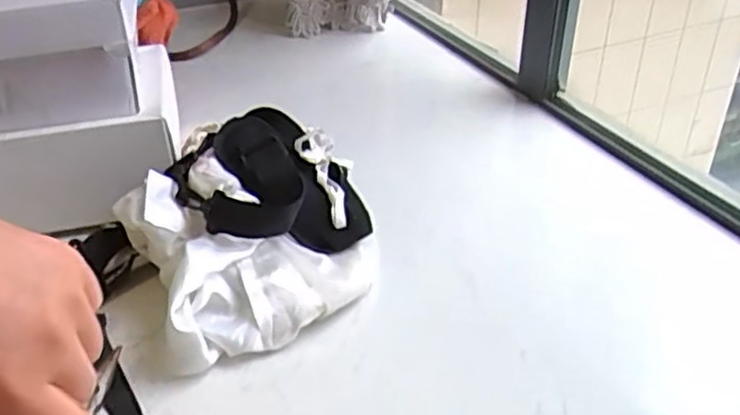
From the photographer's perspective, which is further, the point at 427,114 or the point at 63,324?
the point at 427,114

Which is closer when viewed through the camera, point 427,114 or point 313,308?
point 313,308

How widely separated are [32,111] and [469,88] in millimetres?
683

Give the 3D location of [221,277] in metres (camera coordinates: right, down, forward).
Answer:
(-0.141, 0.066, 0.658)

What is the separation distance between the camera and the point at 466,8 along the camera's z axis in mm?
1579

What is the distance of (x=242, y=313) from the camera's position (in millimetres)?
658

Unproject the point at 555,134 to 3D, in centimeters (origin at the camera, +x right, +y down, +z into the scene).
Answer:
(27.1, -10.7, 103.4)

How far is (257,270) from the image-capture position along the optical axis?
677 mm

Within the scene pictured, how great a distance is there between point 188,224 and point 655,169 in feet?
2.029

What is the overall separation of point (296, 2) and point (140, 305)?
81.7 cm

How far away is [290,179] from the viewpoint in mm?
725

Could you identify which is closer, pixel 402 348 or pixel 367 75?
pixel 402 348

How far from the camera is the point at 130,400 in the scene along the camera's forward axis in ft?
2.001

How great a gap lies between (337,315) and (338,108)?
0.602m

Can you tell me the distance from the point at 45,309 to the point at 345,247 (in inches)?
19.24

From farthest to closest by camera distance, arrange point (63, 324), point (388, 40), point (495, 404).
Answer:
point (388, 40) > point (495, 404) > point (63, 324)

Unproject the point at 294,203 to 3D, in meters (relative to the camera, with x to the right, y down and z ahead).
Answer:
(-0.075, -0.004, 0.690)

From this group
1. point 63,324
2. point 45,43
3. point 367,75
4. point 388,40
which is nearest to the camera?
point 63,324

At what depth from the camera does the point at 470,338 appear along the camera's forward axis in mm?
679

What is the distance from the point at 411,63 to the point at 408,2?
27.9 centimetres

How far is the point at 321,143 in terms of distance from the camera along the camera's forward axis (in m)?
0.803

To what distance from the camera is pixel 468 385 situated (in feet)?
2.091

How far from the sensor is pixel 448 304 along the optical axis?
719 mm
